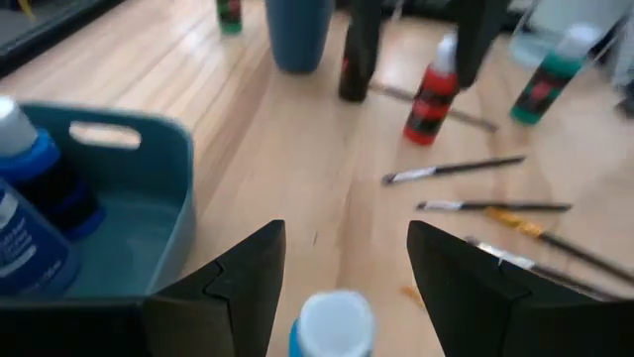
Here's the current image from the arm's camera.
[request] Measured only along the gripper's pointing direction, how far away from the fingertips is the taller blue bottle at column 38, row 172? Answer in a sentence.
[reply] Along the tool axis, the taller blue bottle at column 38, row 172 sits beyond the tool tip by 3.0 inches.
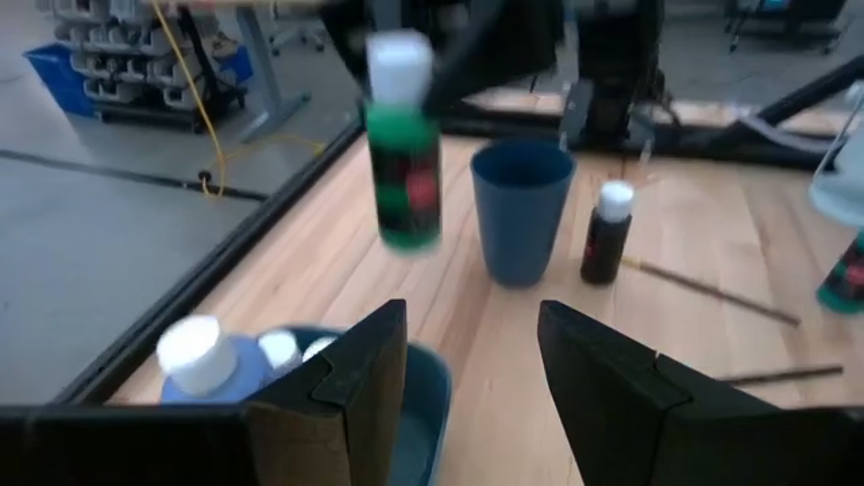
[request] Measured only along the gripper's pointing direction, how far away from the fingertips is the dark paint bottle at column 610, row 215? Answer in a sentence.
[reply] Along the tool axis, the dark paint bottle at column 610, row 215 sits beyond the tool tip by 10.1 inches.
